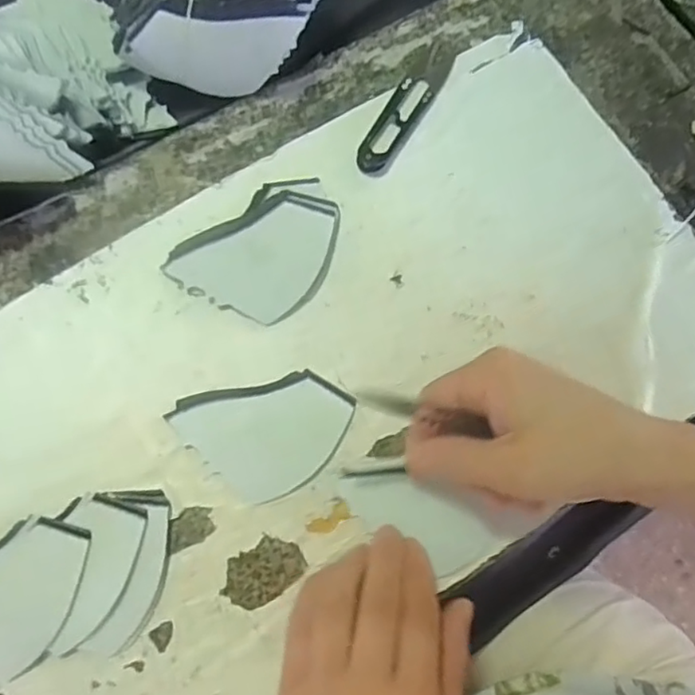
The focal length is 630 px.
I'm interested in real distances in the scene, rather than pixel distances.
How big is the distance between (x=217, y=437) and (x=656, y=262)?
275 millimetres

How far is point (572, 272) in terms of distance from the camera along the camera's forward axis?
0.38 meters

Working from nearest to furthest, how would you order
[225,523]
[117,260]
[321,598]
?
[321,598], [225,523], [117,260]

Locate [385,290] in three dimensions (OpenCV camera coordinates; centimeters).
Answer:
(2.2, -3.3, 36.1)

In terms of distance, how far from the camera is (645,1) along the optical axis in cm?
42.6

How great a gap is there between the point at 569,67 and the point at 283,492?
0.32 meters

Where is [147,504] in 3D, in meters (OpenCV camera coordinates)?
(-0.102, 0.080, 0.321)

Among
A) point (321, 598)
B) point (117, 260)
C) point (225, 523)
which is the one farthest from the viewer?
point (117, 260)

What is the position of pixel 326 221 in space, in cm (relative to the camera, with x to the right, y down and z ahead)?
(-1.2, -7.1, 35.8)

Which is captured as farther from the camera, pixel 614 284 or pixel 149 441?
pixel 614 284

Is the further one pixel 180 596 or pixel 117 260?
pixel 117 260

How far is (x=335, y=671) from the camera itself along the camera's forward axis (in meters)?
0.27

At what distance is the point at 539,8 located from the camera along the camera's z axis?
16.51 inches

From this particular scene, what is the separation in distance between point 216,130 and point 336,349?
15.3 cm

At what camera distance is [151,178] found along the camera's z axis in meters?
0.37

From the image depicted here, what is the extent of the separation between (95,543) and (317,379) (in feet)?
0.45

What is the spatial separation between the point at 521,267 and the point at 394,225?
0.08m

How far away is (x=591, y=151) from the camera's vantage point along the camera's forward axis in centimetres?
39.4

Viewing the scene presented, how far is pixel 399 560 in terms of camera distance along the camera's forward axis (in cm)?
30.2

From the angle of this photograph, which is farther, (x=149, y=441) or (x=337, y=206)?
(x=337, y=206)

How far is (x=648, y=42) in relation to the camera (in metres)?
0.42

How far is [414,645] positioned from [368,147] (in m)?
0.27

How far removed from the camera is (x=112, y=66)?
0.38 m
